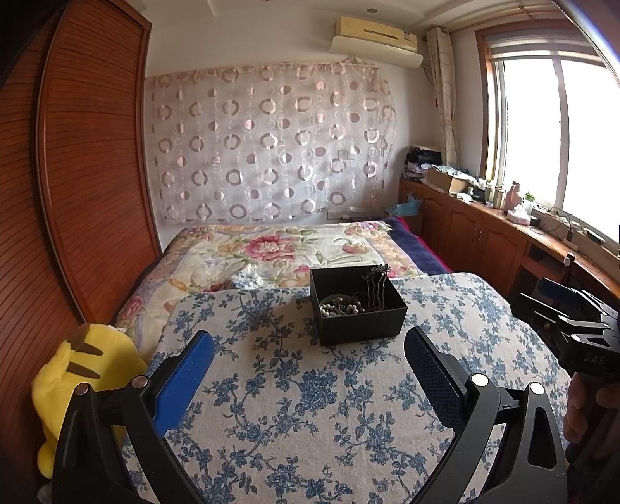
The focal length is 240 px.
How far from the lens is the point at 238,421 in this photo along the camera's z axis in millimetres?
223

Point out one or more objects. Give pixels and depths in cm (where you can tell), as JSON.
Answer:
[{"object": "black open box", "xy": [359, 312]}, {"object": "wooden wardrobe", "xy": [78, 194]}, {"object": "blue-flowered cloth", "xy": [310, 388], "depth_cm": 27.0}, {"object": "pearl bead strand", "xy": [339, 309]}, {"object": "yellow plush toy", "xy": [74, 384]}, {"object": "flowered quilt", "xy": [279, 252], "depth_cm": 122.6}]

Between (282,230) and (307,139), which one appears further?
(307,139)

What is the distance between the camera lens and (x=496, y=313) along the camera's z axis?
36.5cm

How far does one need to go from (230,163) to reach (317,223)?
99.9 centimetres

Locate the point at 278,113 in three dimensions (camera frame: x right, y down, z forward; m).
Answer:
(-0.266, -1.301, 1.752)

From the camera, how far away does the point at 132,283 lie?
0.896m

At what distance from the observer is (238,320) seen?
1.241 feet

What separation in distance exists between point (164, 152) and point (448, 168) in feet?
8.156

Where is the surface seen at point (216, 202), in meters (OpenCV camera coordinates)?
(-0.857, -0.567, 2.025)

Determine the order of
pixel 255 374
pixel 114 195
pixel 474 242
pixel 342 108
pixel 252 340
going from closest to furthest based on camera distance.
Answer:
pixel 255 374
pixel 252 340
pixel 114 195
pixel 474 242
pixel 342 108

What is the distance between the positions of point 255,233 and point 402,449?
4.491ft

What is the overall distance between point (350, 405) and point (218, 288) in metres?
0.799

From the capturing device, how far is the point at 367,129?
1.911m

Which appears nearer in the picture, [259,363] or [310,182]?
[259,363]

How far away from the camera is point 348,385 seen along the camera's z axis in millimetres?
272

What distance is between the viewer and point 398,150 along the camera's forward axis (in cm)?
206.3

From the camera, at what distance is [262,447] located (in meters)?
0.196
